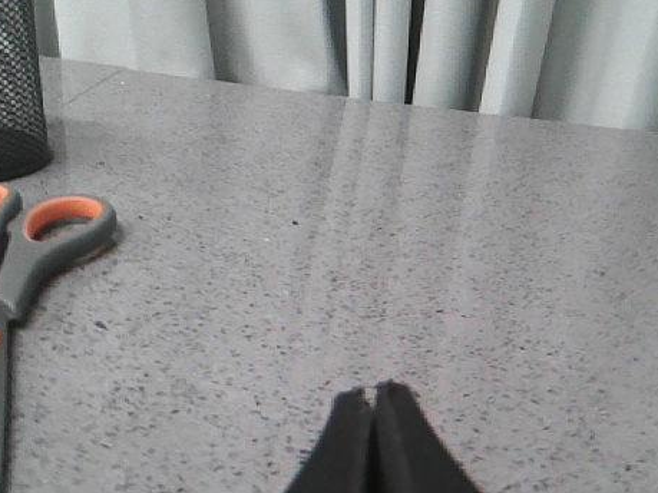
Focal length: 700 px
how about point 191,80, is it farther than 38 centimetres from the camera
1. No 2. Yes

2

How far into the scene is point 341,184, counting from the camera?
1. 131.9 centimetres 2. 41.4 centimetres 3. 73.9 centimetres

2

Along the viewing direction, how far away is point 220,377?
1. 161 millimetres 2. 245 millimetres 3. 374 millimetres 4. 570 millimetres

2

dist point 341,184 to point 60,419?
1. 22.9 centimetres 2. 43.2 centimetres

1

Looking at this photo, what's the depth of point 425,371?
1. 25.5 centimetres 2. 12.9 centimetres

1

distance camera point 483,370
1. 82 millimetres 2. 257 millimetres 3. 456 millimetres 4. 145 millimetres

2

